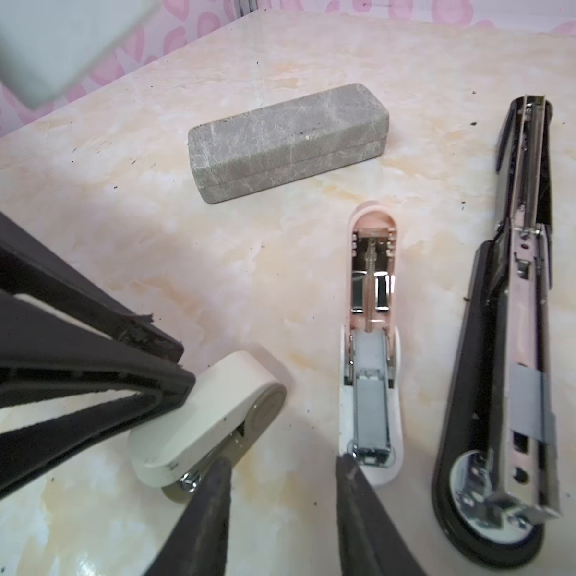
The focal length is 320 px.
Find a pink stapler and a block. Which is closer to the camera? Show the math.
Pink stapler: pixel (371, 379), depth ≈ 14.5 cm
Block: pixel (286, 142), depth ≈ 24.6 cm
Compare the depths: 14.5 < 24.6
Closer: pink stapler
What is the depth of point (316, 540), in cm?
12.9
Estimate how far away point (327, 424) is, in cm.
15.5
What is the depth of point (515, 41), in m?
0.368
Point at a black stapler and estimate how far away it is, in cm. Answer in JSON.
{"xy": [521, 349], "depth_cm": 13.3}
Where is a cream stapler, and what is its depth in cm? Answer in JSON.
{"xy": [216, 414], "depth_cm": 12.6}
